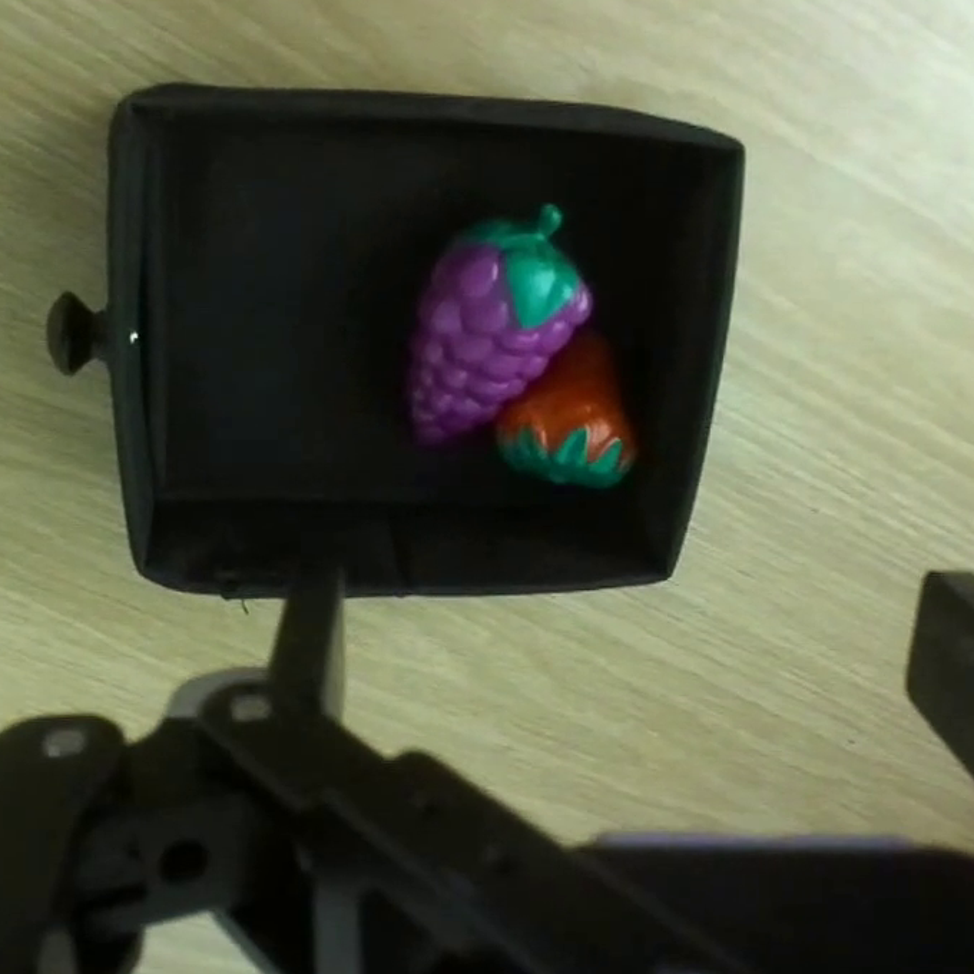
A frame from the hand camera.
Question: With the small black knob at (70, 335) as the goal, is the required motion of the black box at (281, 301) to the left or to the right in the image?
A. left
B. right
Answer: A

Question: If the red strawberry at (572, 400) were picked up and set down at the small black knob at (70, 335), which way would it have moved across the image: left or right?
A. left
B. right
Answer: A

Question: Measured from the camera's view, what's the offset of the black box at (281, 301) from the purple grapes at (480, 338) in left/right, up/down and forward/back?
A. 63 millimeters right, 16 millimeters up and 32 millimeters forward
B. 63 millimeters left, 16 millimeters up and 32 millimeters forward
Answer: B

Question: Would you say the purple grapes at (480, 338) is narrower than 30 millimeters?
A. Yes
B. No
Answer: B

